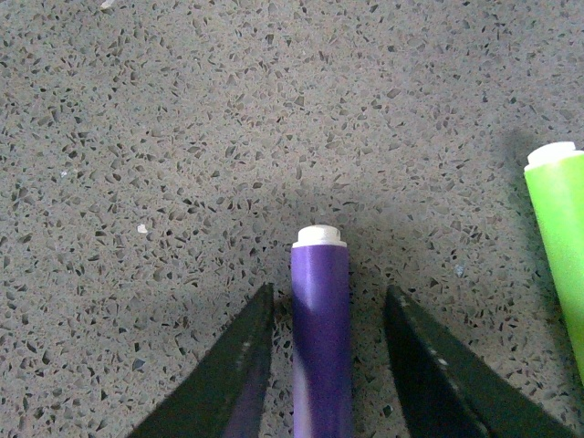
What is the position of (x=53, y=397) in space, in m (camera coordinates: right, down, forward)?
(-0.069, 0.050, 0.104)

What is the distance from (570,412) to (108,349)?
135mm

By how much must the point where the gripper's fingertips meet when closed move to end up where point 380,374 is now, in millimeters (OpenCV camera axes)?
(17, 22, 4)

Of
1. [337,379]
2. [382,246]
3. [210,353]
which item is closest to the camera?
[210,353]

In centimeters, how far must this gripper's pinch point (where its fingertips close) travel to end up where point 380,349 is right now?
2.3

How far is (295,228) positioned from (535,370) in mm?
82

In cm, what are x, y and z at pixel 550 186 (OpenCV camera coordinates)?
(7.5, -1.1, 10.5)

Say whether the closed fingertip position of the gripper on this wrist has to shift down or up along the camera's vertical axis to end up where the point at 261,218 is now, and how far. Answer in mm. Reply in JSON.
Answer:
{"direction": "up", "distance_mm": 23}

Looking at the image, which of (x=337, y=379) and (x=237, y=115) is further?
(x=237, y=115)

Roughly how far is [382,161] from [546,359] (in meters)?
0.077

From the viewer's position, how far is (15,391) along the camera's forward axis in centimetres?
10.5

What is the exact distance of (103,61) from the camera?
12.6 cm

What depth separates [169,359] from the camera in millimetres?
106

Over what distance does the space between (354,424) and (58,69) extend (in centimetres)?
15.0

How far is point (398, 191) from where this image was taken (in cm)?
11.7

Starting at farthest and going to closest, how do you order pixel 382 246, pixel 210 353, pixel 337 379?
pixel 382 246, pixel 337 379, pixel 210 353

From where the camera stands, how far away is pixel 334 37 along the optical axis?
0.128 metres

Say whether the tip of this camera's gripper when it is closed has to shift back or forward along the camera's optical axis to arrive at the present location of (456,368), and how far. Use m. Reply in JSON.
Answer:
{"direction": "back", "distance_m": 0.034}

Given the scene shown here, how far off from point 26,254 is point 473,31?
16.8cm

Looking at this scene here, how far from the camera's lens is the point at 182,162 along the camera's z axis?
11.9cm

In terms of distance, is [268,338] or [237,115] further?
[237,115]

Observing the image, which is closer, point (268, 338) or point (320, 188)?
point (268, 338)

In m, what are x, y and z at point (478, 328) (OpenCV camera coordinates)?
(0.056, 0.031, 0.108)

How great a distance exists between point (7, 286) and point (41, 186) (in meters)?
0.032

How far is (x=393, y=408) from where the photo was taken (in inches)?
4.08

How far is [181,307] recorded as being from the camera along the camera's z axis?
109 mm

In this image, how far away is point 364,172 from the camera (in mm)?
118
